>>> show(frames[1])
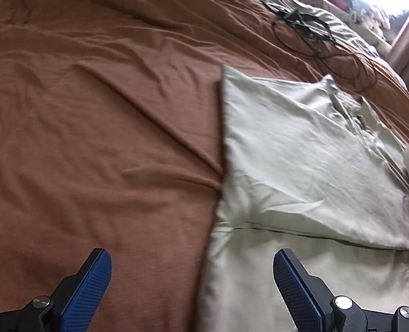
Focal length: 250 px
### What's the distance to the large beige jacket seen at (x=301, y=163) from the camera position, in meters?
0.319

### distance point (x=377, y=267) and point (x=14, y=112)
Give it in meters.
0.505

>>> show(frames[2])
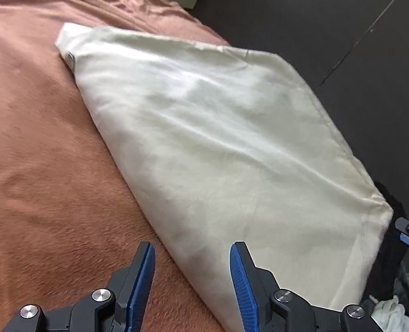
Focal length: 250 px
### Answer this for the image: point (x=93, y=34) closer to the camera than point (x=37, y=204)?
no

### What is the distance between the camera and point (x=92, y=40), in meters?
0.233

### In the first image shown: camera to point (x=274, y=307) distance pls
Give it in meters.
0.177

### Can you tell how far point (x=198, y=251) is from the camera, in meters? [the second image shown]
0.167

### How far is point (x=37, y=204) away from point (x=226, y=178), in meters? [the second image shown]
0.152

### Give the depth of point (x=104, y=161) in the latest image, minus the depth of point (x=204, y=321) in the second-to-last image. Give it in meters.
0.057

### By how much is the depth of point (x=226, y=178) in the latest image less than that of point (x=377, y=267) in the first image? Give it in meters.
0.056

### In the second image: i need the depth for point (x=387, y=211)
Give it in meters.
0.313

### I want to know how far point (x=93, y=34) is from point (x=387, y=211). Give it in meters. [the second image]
0.479

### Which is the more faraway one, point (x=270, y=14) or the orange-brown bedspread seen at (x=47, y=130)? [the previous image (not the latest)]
point (x=270, y=14)

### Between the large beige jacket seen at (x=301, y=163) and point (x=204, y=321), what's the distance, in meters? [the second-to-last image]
0.241

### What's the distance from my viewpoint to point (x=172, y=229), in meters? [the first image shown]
0.210

